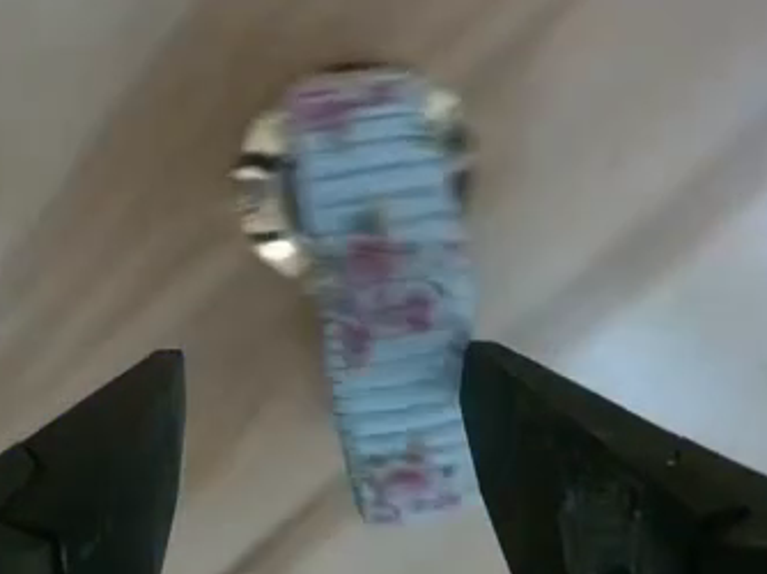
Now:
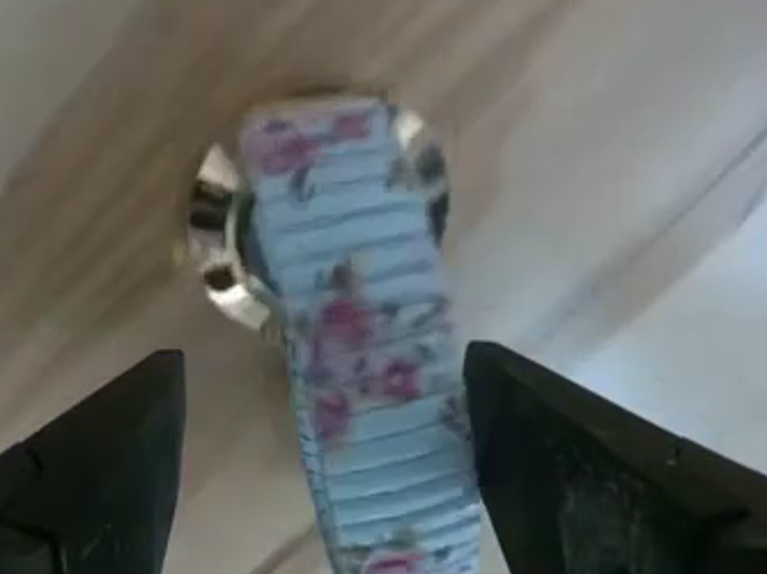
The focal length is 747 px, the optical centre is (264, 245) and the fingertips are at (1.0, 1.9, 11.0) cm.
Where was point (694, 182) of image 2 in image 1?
[698, 166]
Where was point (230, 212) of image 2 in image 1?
[274, 174]
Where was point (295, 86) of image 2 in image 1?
[334, 62]
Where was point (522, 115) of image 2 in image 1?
[536, 99]
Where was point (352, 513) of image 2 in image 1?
[371, 425]
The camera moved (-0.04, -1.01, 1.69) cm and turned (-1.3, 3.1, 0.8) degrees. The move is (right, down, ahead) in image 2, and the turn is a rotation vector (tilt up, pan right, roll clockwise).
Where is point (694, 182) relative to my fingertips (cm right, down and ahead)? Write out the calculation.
Match in image 1: (698, 166)
Lens distortion: small
Corrected for the turn = (698, 166) rotated by (1.3, -3.1, -0.8) degrees = (645, 146)
Shift in x = 645 - 694 = -49 px
Pixels from centre = 645 - 264 = 381 px
Depth = (focal length · move right - pixels from centre · move ahead) / shift = (747 · (-0.04) - 381 · 1.69) / (-49) = (-29.88 - 643.89) / (-49) = -673.77 / (-49) = 13.8 cm
Right of the camera = (x - centre x) · depth / focal length = (694 - 264) · 13.8 / 747 = 7.9 cm
Down from the camera = (y - centre y) · depth / focal length = (182 - 245) · 13.8 / 747 = -1.2 cm
From the fingertips = (right, down, depth) - fingertips = (7.9, -1.2, 13.8) - (1.0, 1.9, 11.0) = (6.9, -3.1, 2.8) cm
Would closing now pinch that exact spot? no
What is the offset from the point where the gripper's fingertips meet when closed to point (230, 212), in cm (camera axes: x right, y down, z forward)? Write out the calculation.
Match in image 1: (274, 174)
Lens distortion: small
Corrected for the turn = (274, 174) rotated by (1.3, -3.1, -0.8) degrees = (232, 157)
Shift in y = 157 - 212 = -55 px
Pixels from centre = 157 - 245 = -88 px
Depth = (focal length · move down - pixels from centre · move ahead) / shift = (747 · (-1.01) - (-88) · 1.69) / (-55) = (-754.47 - (-148.72)) / (-55) = -605.75 / (-55) = 11.0 cm
Right of the camera = (x - centre x) · depth / focal length = (230 - 264) · 11.0 / 747 = -0.5 cm
Down from the camera = (y - centre y) · depth / focal length = (212 - 245) · 11.0 / 747 = -0.5 cm
From the fingertips = (right, down, depth) - fingertips = (-0.5, -0.5, 11.0) - (1.0, 1.9, 11.0) = (-1.5, -2.4, 0.0) cm
Would closing now pinch that exact spot? no
